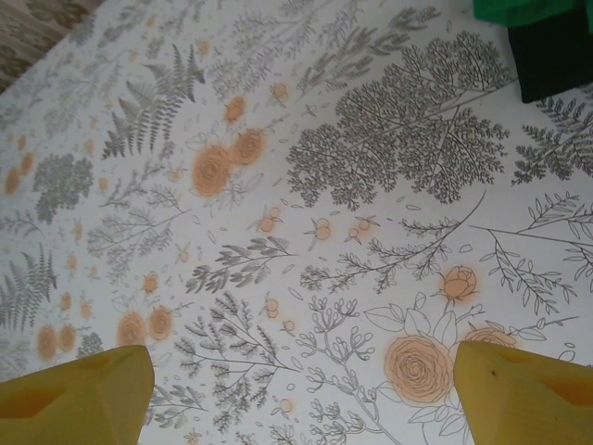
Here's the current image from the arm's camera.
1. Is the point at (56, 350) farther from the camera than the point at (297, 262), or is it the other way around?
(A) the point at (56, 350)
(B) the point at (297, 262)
A
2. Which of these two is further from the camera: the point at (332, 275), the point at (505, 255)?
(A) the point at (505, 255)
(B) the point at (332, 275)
B
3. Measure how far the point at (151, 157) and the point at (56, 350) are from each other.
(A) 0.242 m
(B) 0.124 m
A
